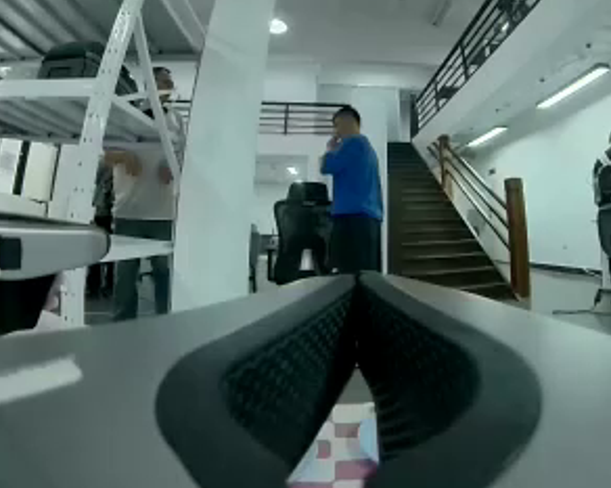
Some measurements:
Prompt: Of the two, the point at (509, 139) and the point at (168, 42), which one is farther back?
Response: It would be the point at (509, 139).

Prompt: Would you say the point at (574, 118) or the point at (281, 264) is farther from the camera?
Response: The point at (574, 118) is further away.

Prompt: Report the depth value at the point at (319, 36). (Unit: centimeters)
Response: That's 592 cm.

